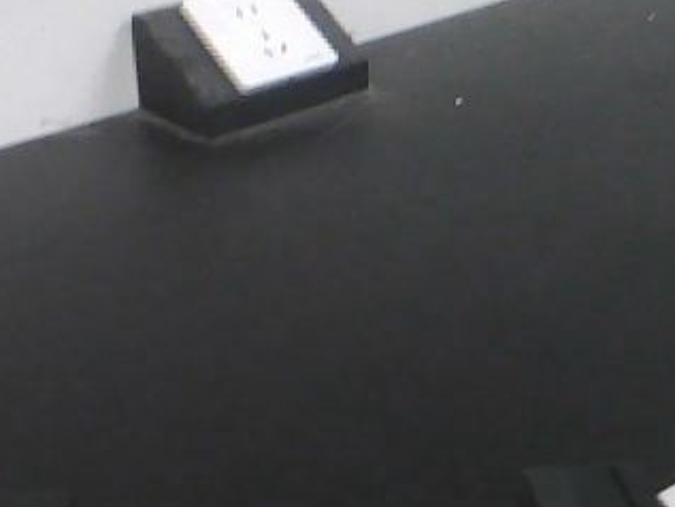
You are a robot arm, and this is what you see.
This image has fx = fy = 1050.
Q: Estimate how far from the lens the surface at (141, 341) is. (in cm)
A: about 48.4 cm
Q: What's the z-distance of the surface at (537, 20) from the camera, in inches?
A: about 35.9 in
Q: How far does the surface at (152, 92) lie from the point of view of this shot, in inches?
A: about 28.8 in
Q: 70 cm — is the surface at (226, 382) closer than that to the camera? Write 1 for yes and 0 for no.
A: 1
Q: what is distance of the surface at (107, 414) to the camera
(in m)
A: about 0.435 m
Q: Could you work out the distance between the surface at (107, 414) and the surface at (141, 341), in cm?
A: about 5.5 cm
